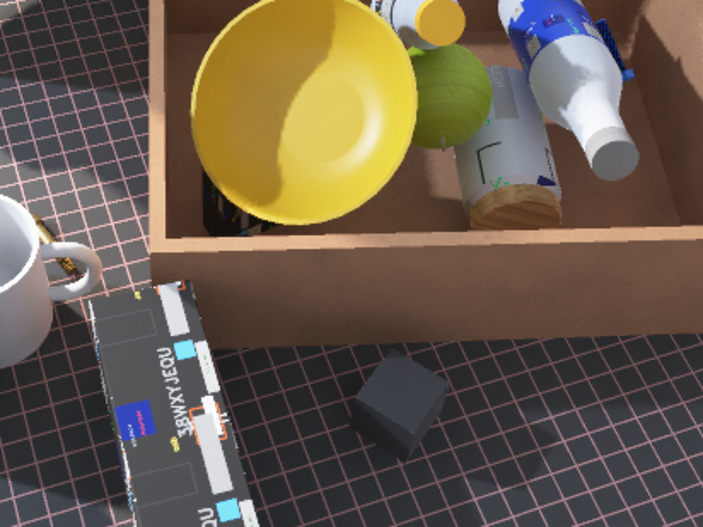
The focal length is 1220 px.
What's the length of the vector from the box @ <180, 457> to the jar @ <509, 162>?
About 32.0 cm

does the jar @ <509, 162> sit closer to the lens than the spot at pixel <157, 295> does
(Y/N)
N

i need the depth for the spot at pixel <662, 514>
About 79.3 cm

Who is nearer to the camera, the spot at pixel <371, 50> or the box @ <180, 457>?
The box @ <180, 457>

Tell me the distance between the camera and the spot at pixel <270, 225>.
About 87.7 cm

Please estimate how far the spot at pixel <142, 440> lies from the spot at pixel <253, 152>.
About 23.0 cm

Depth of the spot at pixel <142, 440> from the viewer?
About 68.0 cm

